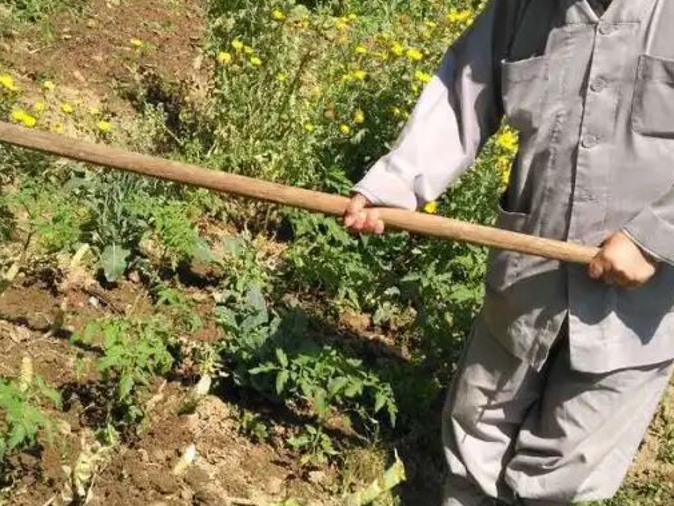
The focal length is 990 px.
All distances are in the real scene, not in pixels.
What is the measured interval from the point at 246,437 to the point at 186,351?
39 cm

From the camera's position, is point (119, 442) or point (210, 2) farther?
point (210, 2)

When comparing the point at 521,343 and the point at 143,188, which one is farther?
the point at 143,188

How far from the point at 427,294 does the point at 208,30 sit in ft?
6.04

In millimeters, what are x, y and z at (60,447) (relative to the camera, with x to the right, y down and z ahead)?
(-840, 591, 2979)

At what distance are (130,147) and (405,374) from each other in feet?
6.14

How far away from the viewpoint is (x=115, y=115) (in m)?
5.12

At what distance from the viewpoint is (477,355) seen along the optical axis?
307 centimetres

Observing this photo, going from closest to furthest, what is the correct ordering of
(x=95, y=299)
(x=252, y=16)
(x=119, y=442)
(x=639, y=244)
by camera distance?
(x=639, y=244), (x=119, y=442), (x=95, y=299), (x=252, y=16)

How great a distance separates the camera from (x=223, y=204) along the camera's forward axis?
4.43 metres

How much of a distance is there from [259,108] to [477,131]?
6.03 feet

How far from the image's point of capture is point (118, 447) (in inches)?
122

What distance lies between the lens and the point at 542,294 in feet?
9.23

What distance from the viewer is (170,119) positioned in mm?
5244

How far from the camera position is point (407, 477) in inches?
141

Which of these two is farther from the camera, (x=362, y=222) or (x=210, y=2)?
(x=210, y=2)

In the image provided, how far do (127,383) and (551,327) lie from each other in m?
1.28

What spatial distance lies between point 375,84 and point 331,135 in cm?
29

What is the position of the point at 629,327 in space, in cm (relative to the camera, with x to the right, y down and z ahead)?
(80, 20, 277)

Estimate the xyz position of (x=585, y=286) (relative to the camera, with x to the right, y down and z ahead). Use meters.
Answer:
(0.68, 0.09, 2.74)

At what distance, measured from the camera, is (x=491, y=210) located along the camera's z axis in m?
3.95

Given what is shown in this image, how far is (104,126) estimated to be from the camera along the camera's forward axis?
407 centimetres

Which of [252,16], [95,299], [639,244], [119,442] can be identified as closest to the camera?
[639,244]
